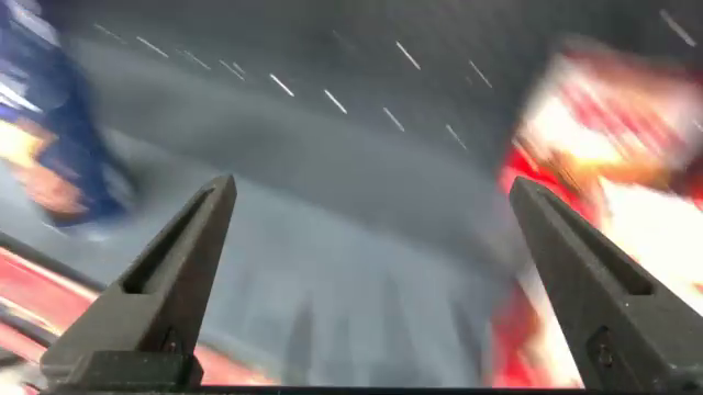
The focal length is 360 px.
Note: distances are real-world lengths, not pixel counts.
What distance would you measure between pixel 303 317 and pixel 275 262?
0.06 m

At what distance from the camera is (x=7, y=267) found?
0.27 m

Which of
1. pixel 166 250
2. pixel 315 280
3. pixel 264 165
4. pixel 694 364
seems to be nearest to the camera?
pixel 694 364

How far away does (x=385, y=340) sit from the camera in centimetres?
25.6

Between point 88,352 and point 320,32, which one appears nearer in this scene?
point 88,352

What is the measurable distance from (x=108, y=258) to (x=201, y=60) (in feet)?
1.03

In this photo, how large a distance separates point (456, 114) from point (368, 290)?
0.23 meters

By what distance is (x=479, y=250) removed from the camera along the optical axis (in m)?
0.33

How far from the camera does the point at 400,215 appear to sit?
0.35m

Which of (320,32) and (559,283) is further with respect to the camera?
(320,32)

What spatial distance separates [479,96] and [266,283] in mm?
292

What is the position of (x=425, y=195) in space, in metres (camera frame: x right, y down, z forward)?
(0.080, 0.000, 0.376)

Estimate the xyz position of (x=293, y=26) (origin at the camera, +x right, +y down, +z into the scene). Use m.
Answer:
(-0.064, -0.194, 0.405)

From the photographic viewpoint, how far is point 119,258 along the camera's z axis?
27.5 cm

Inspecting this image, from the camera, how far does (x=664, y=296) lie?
73 mm

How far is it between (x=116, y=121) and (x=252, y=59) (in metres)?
0.17

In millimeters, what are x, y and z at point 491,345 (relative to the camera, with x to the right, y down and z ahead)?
(105, 111, 262)

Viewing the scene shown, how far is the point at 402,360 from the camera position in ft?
0.81

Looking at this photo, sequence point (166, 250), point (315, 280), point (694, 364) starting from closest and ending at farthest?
1. point (694, 364)
2. point (166, 250)
3. point (315, 280)

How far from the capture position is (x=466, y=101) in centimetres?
39.2

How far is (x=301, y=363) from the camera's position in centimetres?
23.7

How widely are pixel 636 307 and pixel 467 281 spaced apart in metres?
0.24

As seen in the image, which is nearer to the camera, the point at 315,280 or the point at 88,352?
the point at 88,352
